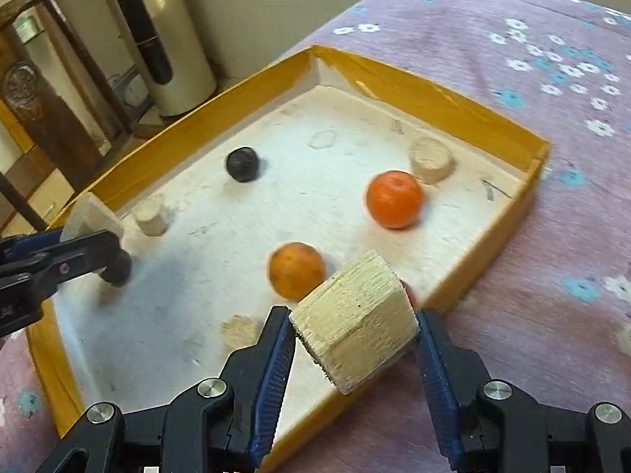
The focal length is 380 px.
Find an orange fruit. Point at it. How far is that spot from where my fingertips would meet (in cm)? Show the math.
Where the fingertips would meet: at (352, 324), depth ≈ 12.9 cm
Orange fruit: at (395, 198), depth ≈ 21.7 cm
Forward = object depth - fingertip depth = 21.7 - 12.9 = 8.8 cm
Right of the fingertips ≈ 2.5 cm
Down from the fingertips ≈ -4.8 cm
Total distance = √(forward² + right² + down²) = √(8.8² + 2.5² + (-4.8)²) = 10.3 cm
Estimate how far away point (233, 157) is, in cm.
27.0
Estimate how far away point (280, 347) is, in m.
0.097
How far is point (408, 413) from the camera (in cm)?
16.6
